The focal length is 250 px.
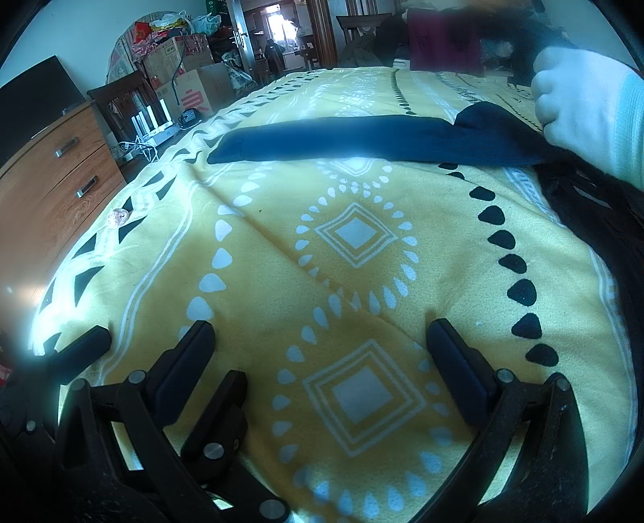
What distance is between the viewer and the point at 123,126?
1952 mm

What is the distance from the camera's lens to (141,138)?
7.201ft

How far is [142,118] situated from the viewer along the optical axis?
6.659ft

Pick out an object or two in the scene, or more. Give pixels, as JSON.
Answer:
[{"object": "yellow blanket", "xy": [362, 258]}]

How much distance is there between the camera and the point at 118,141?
6.630 ft

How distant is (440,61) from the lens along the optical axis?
98.2cm
